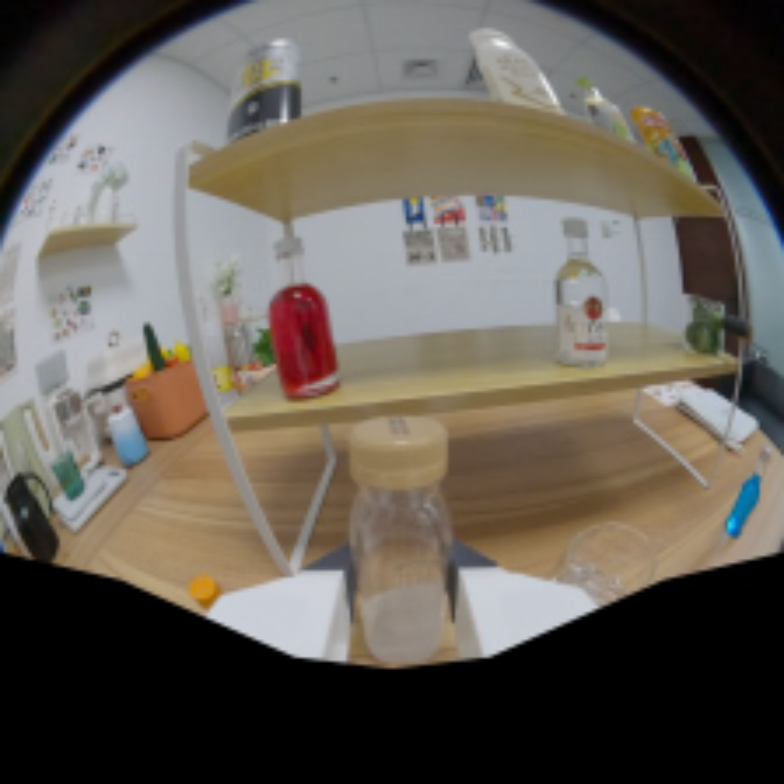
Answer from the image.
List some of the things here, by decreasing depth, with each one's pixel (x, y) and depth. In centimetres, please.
1. orange planter box: [166, 404], 51.0 cm
2. red liquid bottle: [299, 313], 16.5 cm
3. wooden two-tier shelf: [372, 152], 15.8 cm
4. clear glass liquor bottle: [582, 295], 15.3 cm
5. clear glass bowl: [610, 561], 14.0 cm
6. orange bottle cap: [204, 589], 11.0 cm

